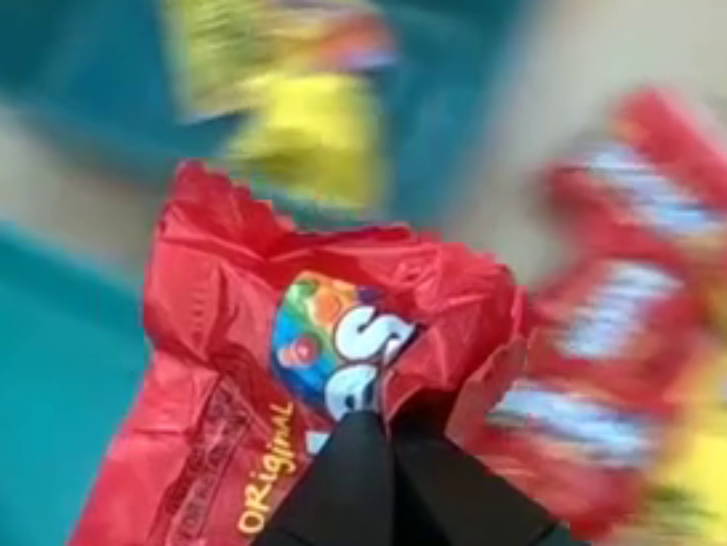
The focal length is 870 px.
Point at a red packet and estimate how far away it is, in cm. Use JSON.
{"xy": [667, 177], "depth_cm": 32.7}
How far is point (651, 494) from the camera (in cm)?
29.0
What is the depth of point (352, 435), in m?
0.097
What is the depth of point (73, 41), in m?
0.370
